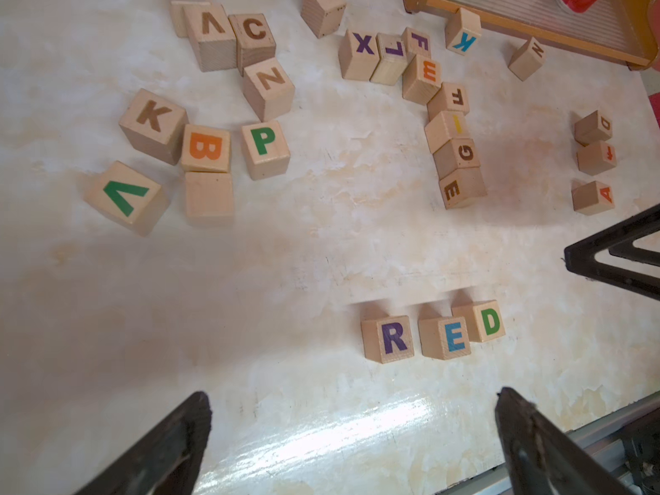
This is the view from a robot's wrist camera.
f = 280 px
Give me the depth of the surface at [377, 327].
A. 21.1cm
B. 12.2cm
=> A
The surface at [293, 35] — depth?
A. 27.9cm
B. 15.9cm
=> A
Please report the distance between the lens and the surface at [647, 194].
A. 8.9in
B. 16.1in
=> B
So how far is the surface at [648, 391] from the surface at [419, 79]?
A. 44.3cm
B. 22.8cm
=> A
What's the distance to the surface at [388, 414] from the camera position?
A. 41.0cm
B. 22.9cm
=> B
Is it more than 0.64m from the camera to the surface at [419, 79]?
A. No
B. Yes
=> A
